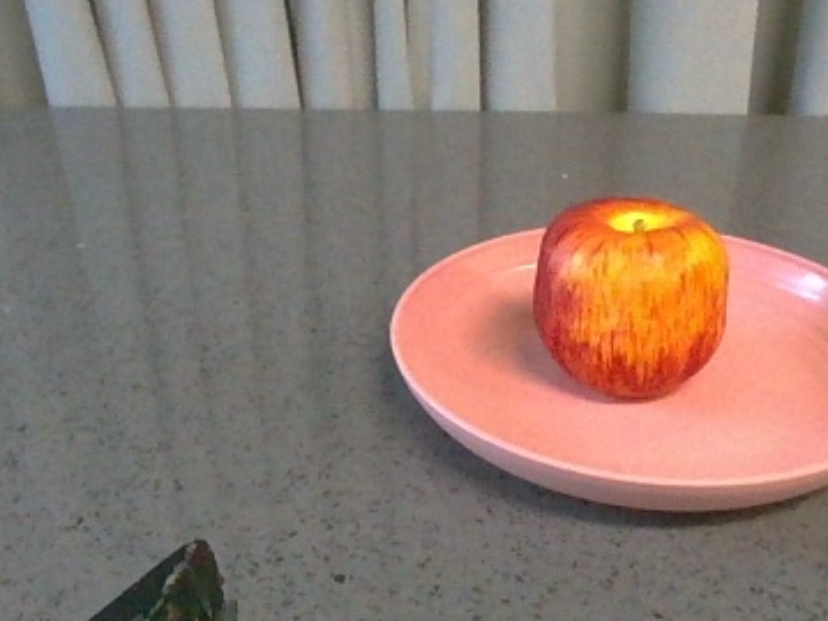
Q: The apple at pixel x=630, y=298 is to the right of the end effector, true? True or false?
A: true
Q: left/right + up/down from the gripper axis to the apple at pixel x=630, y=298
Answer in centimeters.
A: right by 3 / down by 7
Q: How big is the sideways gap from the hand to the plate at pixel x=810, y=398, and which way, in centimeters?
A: right by 10
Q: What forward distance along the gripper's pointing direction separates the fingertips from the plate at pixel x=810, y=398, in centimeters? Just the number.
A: 21
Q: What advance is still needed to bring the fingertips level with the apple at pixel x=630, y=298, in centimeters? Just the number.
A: 20
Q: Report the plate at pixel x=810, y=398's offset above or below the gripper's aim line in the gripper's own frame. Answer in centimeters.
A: down by 11
